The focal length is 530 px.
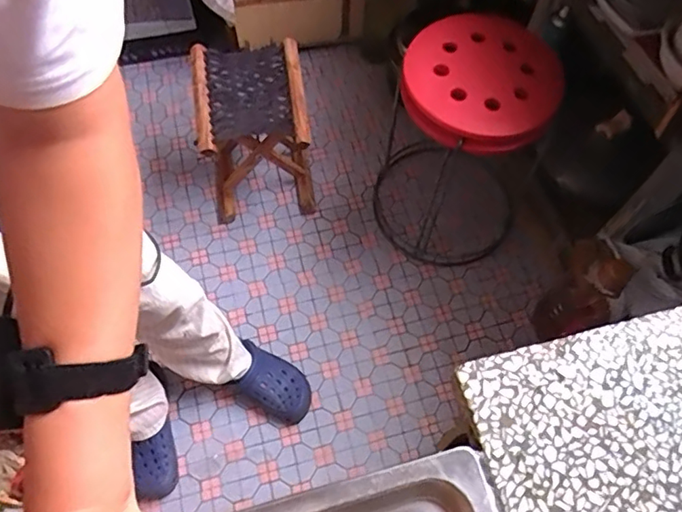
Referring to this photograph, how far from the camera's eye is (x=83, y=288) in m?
0.30

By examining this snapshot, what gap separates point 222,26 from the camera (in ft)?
4.96

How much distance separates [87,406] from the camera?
0.31 meters

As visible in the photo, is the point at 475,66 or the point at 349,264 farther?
the point at 349,264

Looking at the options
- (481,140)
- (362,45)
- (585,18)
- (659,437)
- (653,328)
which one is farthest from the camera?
(362,45)

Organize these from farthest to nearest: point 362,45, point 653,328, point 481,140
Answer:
point 362,45, point 481,140, point 653,328

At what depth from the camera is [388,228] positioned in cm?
138.2

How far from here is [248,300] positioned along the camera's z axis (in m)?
1.28

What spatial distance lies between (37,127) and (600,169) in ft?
3.95

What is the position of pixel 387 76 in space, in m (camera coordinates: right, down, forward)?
(0.135, -0.515, 1.543)

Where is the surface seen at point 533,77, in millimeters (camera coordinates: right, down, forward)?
(363, -335, 986)

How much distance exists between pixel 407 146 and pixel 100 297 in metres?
1.24

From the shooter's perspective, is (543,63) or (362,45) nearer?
(543,63)

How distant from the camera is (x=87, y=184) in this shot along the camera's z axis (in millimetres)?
299

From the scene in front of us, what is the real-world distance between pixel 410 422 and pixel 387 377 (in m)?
0.11

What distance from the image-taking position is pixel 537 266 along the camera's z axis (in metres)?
1.30

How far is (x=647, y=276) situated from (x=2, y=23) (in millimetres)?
1119

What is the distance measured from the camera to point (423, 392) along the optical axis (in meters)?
1.18

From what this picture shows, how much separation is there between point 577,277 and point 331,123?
2.623 feet

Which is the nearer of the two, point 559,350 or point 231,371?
point 559,350

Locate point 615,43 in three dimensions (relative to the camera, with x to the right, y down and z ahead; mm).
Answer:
(571, -442, 1082)

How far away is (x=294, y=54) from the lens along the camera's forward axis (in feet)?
4.09

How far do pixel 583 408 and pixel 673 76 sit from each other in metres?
0.88
